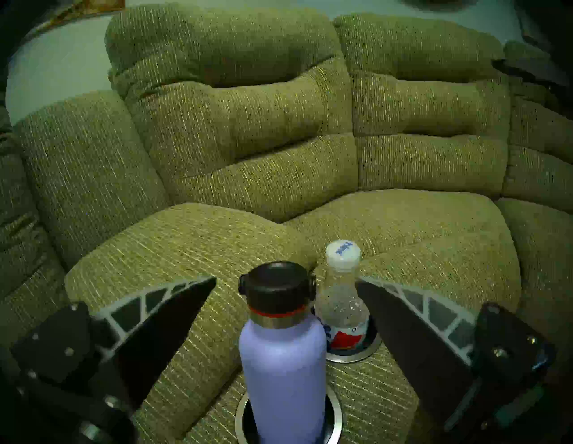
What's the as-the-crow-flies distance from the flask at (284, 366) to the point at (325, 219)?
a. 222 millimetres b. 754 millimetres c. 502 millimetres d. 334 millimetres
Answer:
c.
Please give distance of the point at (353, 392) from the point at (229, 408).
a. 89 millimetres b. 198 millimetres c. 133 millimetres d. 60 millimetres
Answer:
c.
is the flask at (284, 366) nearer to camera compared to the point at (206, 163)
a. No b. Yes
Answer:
b.
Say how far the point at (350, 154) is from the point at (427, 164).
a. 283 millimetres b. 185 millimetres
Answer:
a.
